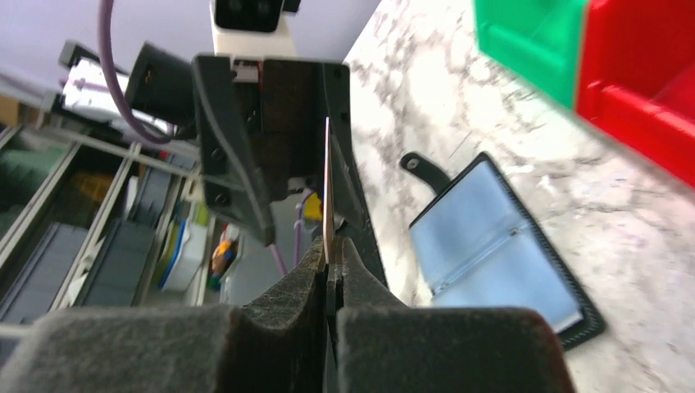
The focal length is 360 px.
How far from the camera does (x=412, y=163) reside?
37.3 centimetres

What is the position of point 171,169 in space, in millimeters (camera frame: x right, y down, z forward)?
(-1298, -217, 2569)

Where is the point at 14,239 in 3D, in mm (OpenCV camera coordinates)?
(-1680, 203, 1757)

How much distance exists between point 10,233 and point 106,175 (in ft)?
2.430

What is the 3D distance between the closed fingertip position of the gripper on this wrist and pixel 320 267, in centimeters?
4.4

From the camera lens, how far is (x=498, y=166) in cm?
28.3

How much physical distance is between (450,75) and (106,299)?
6.421ft

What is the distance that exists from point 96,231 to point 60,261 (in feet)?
0.799

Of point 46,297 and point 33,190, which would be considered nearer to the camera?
point 46,297

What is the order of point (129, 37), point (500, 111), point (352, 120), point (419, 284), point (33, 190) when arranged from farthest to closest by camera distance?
point (33, 190)
point (129, 37)
point (352, 120)
point (419, 284)
point (500, 111)

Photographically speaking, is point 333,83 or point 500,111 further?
point 500,111

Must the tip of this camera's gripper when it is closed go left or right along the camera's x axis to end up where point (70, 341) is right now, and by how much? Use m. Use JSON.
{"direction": "left", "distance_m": 0.018}

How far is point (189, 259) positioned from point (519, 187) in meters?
2.194

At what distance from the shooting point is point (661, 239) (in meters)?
0.180

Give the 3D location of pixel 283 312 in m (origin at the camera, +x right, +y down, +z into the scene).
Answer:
(-0.013, 0.023, 0.072)

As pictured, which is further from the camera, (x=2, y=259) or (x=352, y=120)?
(x=2, y=259)

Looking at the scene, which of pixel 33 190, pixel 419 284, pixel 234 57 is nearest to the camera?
pixel 234 57

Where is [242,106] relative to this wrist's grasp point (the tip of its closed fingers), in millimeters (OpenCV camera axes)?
(-65, -80, 85)

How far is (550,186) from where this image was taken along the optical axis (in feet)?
0.788

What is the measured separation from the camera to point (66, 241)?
6.254 ft

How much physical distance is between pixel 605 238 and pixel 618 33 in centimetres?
11.0

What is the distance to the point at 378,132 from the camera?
1.526ft

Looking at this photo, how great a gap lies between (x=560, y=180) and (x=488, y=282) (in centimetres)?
8.4

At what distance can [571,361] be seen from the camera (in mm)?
197

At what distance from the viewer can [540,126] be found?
0.856 feet

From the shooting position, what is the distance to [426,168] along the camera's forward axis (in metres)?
0.351

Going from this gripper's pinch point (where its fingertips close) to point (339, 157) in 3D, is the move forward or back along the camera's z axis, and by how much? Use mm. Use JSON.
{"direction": "forward", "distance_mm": 74}
